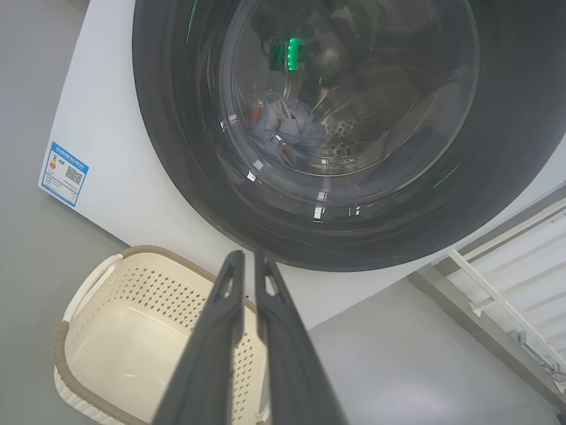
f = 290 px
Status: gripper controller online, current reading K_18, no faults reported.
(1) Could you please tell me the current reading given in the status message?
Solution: The reading is K_18.
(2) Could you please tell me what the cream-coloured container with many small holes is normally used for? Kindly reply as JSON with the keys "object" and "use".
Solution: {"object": "laundry basket", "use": "holding and carrying clothes or other laundry"}
(3) The point at [286, 127] is how far from the camera? Tell me briefly.
Solution: Approximately 44.7 centimeters.
(4) Find the difference in distance from the camera, the spot at pixel [105, 309] versus the spot at pixel [480, 58]. Answer in a sentence.
Solution: I'd say 12.6 centimeters.
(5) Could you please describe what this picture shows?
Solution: A tilted view shows a white front-loading laundry machine with a large dark round door, a cream basket on the grey floor in front of it, and two dark gripper fingers at the bottom edge.
(6) Say how far the white railing at [507, 306] is from the point at [286, 127]. Tell me briefly.
Solution: Estimated: 155.4 centimeters.
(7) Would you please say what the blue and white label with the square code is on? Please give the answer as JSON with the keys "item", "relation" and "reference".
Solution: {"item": "blue and white label", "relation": "on", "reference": "white front of the machine with the round door"}
